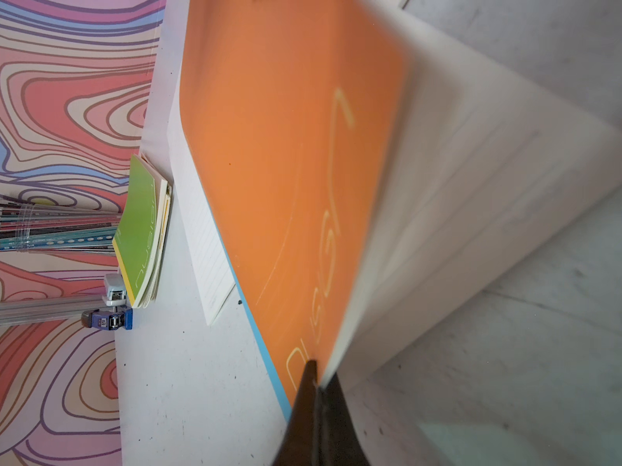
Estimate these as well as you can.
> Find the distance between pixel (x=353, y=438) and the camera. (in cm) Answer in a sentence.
The depth of pixel (x=353, y=438) is 6.3 centimeters.
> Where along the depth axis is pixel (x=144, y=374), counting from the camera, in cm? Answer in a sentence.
The camera sees pixel (x=144, y=374) at a depth of 36.7 centimeters.
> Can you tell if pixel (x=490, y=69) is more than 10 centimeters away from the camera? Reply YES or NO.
NO
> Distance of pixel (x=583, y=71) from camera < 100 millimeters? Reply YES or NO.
YES
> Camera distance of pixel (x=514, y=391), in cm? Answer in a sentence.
The camera is separated from pixel (x=514, y=391) by 6.7 centimeters.
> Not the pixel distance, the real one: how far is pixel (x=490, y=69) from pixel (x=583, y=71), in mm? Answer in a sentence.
The 3D distance between pixel (x=490, y=69) and pixel (x=583, y=71) comes to 20 millimeters.
